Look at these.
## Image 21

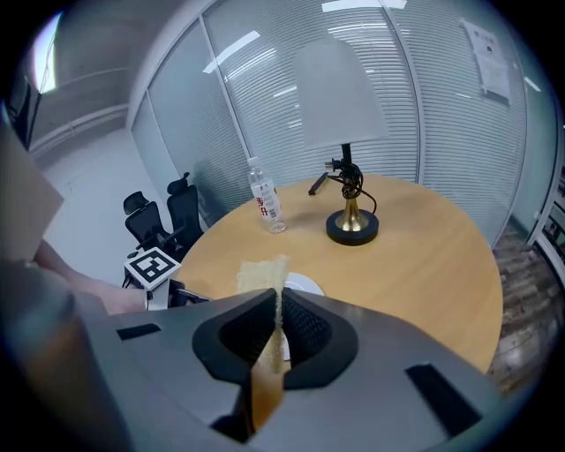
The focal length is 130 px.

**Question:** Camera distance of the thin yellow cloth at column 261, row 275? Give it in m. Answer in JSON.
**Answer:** {"estimate_m": 0.117}

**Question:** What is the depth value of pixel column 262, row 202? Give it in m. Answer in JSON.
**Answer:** {"estimate_m": 0.360}

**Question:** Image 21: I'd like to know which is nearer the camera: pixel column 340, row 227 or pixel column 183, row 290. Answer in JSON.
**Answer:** {"estimate": "pixel column 183, row 290"}

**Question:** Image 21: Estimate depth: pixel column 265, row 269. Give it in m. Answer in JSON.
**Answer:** {"estimate_m": 0.119}

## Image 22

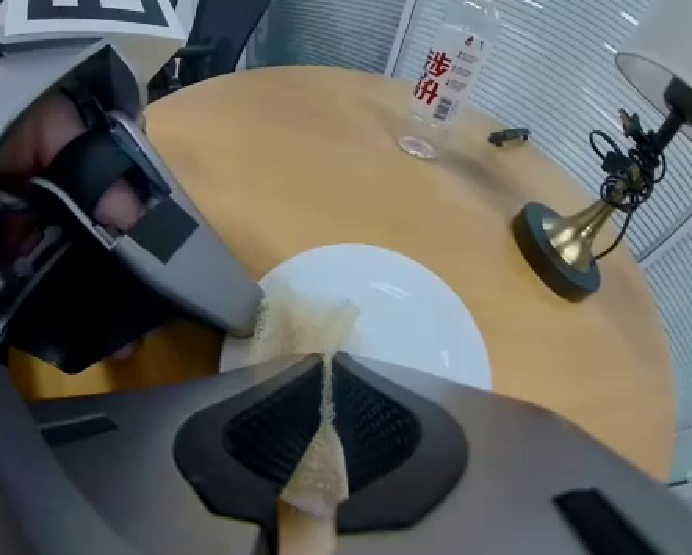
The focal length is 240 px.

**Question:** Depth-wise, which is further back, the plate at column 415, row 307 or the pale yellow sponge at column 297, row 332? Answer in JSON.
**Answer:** {"estimate": "plate"}

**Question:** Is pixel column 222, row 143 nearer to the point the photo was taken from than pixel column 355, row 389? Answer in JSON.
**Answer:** {"estimate": false}

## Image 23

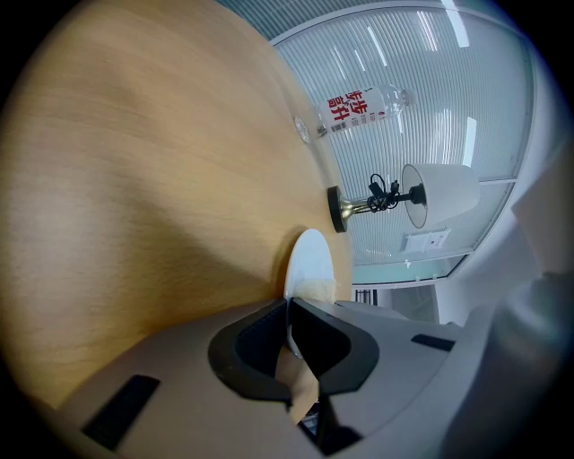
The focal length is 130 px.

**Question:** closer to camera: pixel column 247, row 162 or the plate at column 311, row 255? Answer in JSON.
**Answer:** {"estimate": "pixel column 247, row 162"}

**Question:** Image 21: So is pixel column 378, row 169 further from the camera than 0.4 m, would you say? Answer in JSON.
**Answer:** {"estimate": true}

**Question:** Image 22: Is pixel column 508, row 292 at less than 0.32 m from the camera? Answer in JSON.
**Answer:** {"estimate": true}

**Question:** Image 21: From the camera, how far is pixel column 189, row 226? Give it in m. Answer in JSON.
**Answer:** {"estimate_m": 1.175}

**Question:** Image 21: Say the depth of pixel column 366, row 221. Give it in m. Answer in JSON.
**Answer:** {"estimate_m": 0.291}

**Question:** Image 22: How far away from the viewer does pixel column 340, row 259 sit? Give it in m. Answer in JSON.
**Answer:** {"estimate_m": 0.156}

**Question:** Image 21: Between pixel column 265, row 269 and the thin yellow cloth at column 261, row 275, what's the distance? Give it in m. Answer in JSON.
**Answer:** {"estimate_m": 0.007}

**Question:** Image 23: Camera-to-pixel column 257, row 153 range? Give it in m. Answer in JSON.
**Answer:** {"estimate_m": 0.112}

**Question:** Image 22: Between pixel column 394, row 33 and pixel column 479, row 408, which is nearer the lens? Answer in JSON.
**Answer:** {"estimate": "pixel column 479, row 408"}

